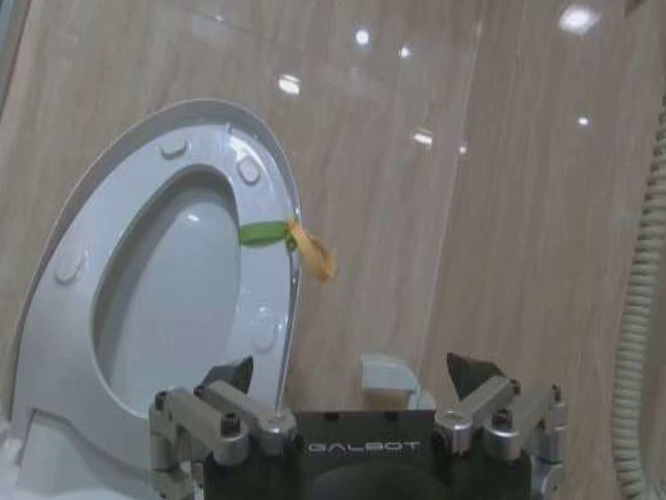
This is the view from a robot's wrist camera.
Tell which is farther away: point (106, 308) or point (660, 29). Answer in a sentence.
It would be point (106, 308).
Say the depth of point (400, 13). Use millimeters. Roughly is fine. Answer in a sentence.
It's roughly 997 millimetres from the lens.
How much more distant than point (51, 314) is point (130, 61)? Use millimeters. Roughly is fine. Answer in a sentence.
Point (130, 61) is farther by 382 millimetres.
Which is the closer of the two, point (551, 82) or point (213, 36)? Tell me briefly.
Point (551, 82), I think.
Judging from the image, how far is point (400, 13) from point (213, 36)? Use millimeters. Roughly is fine. Tell me briefly.
roughly 459 millimetres
